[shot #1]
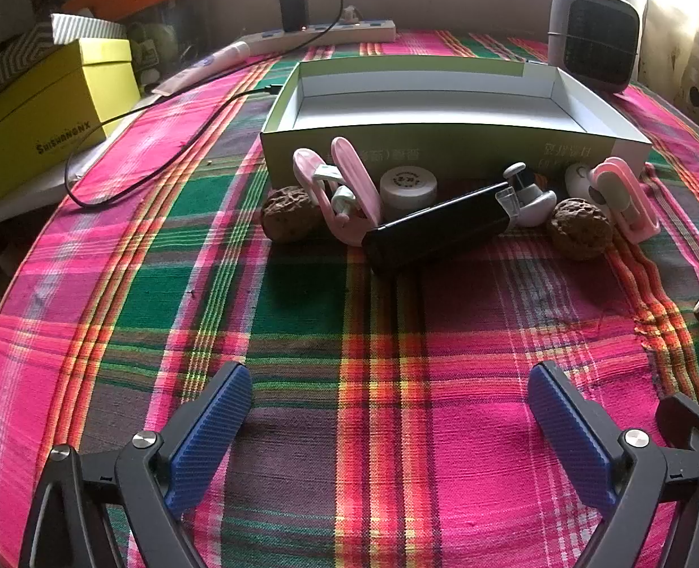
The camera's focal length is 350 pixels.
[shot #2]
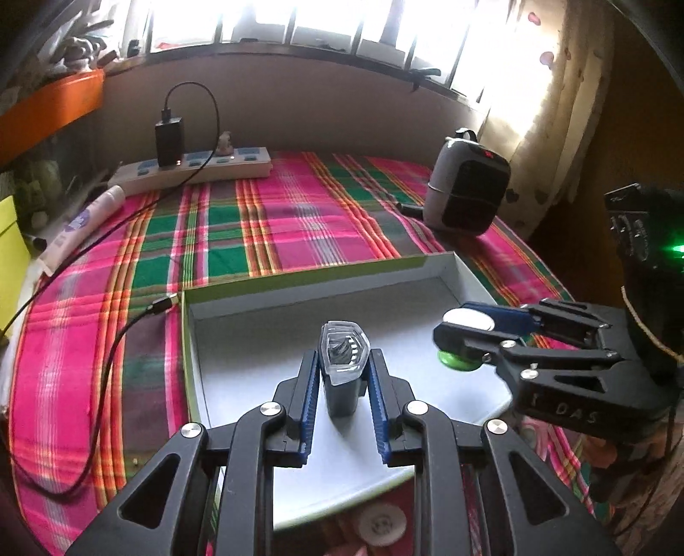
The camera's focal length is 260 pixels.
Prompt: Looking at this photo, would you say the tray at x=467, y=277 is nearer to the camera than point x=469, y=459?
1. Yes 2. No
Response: 2. No

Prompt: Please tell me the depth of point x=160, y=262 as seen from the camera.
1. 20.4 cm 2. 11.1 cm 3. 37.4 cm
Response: 1. 20.4 cm

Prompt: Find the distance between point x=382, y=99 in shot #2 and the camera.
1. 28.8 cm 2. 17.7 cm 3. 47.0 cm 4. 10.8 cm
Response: 3. 47.0 cm

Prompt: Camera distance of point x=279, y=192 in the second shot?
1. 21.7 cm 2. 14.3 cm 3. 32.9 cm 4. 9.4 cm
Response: 3. 32.9 cm

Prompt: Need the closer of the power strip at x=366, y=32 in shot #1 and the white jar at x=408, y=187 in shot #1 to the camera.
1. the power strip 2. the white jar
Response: 2. the white jar

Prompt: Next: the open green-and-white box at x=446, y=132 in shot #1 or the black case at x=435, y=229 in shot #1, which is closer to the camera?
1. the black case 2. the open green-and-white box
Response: 1. the black case

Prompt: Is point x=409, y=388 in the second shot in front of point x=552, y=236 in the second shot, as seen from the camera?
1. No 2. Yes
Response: 2. Yes

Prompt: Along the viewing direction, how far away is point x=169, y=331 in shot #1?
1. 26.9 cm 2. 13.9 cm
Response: 2. 13.9 cm

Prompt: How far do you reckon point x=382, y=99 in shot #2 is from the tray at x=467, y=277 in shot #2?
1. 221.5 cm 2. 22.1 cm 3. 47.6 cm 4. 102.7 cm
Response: 3. 47.6 cm

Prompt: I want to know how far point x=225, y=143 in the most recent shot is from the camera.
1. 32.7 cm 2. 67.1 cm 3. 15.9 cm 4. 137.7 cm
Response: 1. 32.7 cm

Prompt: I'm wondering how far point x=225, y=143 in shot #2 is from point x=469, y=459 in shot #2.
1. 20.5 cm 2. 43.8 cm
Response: 2. 43.8 cm

